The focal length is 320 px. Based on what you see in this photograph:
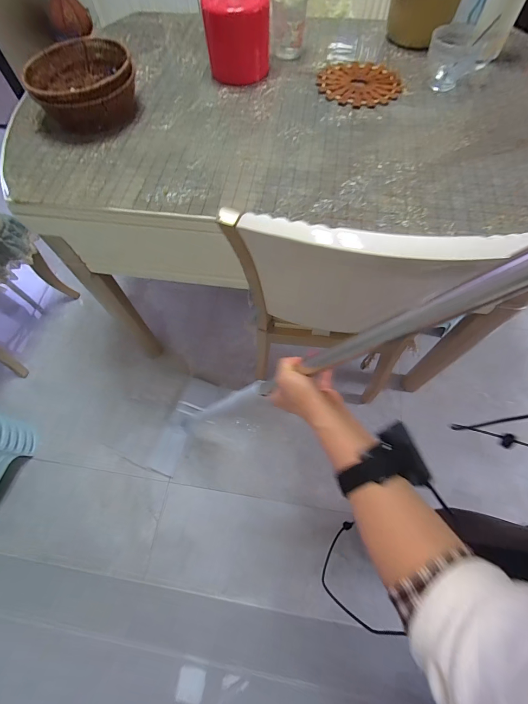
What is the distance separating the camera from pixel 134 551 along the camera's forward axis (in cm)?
101.6

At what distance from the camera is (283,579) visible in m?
0.97

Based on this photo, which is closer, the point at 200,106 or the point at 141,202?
the point at 141,202

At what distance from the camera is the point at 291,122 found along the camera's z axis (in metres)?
0.69

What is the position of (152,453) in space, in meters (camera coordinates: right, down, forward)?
(-0.408, 0.371, 1.152)

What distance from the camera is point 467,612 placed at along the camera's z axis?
0.722 ft

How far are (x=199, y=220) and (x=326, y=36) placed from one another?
741 millimetres

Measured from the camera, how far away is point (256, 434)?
1167 millimetres

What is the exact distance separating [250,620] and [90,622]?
0.42 metres

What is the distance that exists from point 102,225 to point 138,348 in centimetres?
78.7

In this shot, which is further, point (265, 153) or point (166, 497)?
point (166, 497)

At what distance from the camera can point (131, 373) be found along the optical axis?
1306 mm

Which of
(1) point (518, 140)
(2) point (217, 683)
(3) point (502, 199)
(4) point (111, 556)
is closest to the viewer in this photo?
(2) point (217, 683)

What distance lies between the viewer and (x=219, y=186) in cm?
60.6

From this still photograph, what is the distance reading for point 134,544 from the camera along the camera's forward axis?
3.370 ft

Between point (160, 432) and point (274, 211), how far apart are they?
925 millimetres

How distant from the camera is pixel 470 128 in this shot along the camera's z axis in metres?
0.67

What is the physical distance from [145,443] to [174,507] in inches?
9.84

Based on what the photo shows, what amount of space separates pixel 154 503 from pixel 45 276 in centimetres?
100.5

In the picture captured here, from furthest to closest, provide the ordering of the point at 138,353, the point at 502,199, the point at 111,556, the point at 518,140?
the point at 138,353 > the point at 111,556 > the point at 518,140 > the point at 502,199

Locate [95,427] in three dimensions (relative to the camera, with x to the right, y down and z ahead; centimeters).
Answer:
(-63.9, 28.4, 119.5)

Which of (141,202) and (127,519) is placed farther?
(127,519)

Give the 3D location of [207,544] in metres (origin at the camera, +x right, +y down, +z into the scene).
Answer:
(-0.181, 0.622, 1.019)
